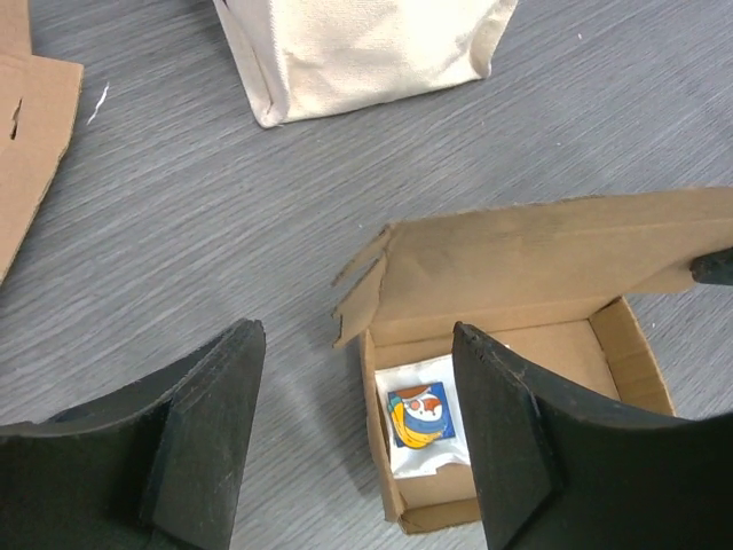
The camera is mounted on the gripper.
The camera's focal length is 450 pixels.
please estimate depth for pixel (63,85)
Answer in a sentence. The range from the camera to pixel (63,85) is 0.20 m.
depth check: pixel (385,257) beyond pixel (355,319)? nope
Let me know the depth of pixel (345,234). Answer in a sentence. In camera coordinates, pixel (345,234) has a depth of 0.24 m.
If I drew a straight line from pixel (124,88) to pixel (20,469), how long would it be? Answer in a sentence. The distance separating pixel (124,88) and pixel (20,469) is roughly 0.23 m.
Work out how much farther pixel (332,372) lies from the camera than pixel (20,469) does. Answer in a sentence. The offset in depth of pixel (332,372) relative to pixel (20,469) is 0.17 m.
